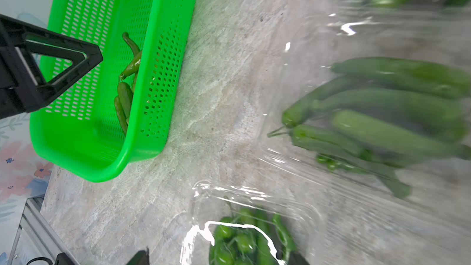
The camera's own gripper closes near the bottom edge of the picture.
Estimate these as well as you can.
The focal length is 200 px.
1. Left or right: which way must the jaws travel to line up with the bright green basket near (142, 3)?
Confirmed: left.
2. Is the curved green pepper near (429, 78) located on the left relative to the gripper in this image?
nope
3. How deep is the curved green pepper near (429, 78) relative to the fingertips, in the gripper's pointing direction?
The curved green pepper near (429, 78) is 10 cm ahead.
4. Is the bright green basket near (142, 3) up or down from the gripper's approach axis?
To aim directly at the bright green basket near (142, 3), the end effector must shift, in its own frame, up.
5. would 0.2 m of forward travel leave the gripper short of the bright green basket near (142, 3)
yep
